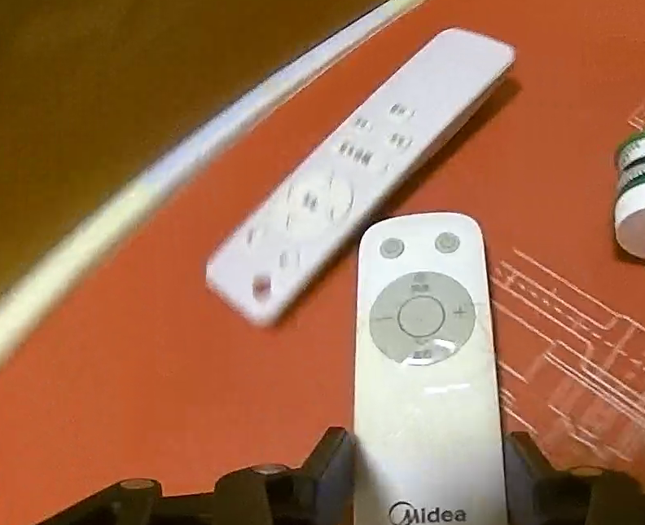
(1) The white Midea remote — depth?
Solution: The camera is 16.1 centimetres from the white Midea remote.
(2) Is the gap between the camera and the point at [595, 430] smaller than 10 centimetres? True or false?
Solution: False.
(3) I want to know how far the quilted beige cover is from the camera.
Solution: I can't spot any quilted beige cover.
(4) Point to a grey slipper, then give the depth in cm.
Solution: No grey slipper in view, so I can't say.
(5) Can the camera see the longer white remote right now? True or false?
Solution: True.
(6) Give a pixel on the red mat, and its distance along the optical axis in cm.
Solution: [138, 432], 19.8 centimetres
